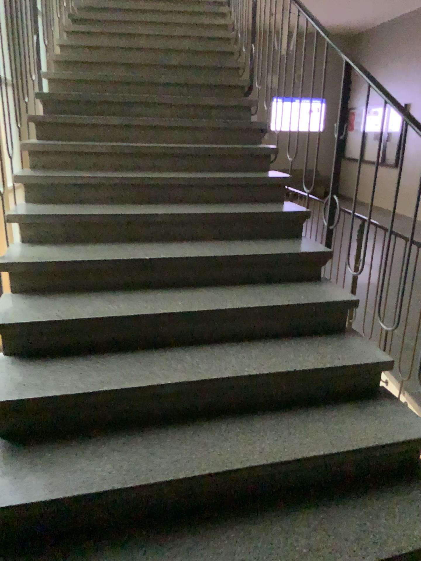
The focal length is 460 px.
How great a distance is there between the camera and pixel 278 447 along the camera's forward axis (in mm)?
1598

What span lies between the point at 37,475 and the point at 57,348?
565 mm

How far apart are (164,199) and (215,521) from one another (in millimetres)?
1733

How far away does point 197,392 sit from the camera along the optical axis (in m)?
1.77

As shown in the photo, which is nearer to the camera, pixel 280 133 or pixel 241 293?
pixel 241 293

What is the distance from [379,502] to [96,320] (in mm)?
1261

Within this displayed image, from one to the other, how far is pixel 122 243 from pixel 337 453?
142cm

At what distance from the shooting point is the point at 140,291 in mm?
2152

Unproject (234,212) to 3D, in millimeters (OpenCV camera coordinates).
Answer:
(140, -346, 2596)

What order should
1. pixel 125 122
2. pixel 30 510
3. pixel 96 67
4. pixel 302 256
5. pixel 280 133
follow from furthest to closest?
pixel 96 67
pixel 125 122
pixel 280 133
pixel 302 256
pixel 30 510

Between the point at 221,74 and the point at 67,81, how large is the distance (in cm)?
122

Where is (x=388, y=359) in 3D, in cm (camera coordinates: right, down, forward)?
(75, 36, 195)

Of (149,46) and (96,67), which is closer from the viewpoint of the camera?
(96,67)

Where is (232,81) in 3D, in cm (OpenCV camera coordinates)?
(18, -156, 374)

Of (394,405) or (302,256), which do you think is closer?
(394,405)

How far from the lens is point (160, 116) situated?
331 cm

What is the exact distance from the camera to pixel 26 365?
5.99ft

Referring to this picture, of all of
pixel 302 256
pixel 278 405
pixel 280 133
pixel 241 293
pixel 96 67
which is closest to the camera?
pixel 278 405

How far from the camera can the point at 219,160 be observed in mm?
3033

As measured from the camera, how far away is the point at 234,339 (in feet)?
6.82

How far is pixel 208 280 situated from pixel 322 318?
579 millimetres

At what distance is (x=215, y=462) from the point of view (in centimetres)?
153

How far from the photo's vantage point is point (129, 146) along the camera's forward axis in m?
3.01
